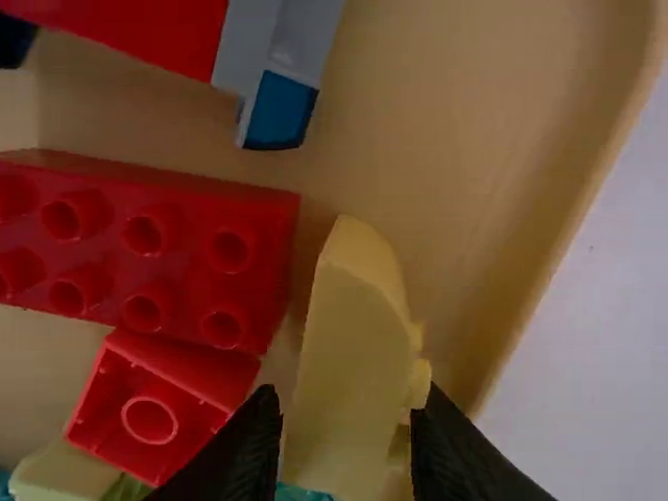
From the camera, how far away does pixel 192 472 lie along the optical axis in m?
0.058

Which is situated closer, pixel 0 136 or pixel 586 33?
pixel 586 33

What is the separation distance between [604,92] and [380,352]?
0.221 feet

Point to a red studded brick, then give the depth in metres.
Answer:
(147, 251), 0.078 metres

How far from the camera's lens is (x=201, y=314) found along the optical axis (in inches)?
3.29

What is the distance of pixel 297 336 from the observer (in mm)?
106

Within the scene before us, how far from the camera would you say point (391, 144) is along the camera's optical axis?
0.089 meters

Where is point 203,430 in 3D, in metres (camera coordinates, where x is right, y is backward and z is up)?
(-0.032, -0.091, -0.040)

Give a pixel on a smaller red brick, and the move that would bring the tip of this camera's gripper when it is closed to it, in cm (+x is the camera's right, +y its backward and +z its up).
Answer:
[158,411], offset (-4.3, 0.2, -0.1)

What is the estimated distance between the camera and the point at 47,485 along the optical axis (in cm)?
8.9

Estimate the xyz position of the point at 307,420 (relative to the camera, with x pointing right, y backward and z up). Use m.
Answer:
(-0.007, -0.078, -0.032)

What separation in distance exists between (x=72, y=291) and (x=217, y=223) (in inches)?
1.44

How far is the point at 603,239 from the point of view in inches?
3.60

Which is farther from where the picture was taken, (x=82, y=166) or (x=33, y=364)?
(x=33, y=364)

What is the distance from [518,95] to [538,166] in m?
0.015

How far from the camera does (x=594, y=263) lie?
0.093m

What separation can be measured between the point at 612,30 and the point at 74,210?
0.107 meters

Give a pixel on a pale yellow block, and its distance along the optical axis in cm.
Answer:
[355,355], 7.3 cm

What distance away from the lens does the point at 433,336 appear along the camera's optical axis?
0.101 m
